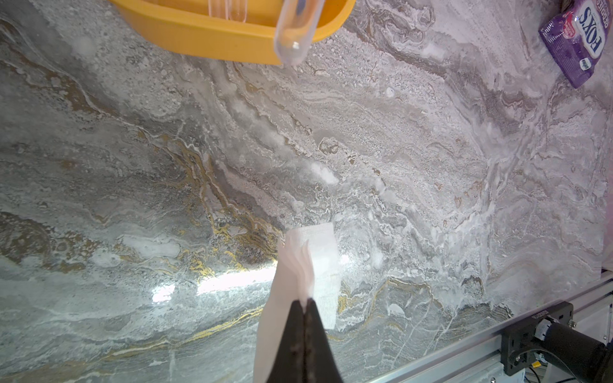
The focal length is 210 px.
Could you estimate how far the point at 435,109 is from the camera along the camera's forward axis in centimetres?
26.1

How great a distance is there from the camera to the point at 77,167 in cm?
14.7

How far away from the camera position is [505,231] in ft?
1.074

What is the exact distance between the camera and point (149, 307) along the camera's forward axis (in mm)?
168

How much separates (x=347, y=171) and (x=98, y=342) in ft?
0.790

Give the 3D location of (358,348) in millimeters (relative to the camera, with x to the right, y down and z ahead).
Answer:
(62, 169, 243)

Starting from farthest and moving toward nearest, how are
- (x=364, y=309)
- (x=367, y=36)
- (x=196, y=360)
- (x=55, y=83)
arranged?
(x=364, y=309) > (x=367, y=36) > (x=196, y=360) > (x=55, y=83)

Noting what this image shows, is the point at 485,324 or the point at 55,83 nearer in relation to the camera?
the point at 55,83

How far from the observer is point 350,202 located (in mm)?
227

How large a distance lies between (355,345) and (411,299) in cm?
8.8

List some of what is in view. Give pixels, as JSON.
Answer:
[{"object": "purple candy bag", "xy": [577, 40]}, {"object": "white folded wipe", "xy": [319, 259]}]

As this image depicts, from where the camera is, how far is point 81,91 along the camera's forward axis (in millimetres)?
145

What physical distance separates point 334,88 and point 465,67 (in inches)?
7.66

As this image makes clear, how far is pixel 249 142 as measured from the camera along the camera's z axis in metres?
0.186

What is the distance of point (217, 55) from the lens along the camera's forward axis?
145 mm

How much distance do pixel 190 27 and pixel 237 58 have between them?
0.043 meters

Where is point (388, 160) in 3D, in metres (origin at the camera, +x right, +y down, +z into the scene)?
(0.094, -0.029, 0.240)

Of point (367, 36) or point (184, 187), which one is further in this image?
point (367, 36)
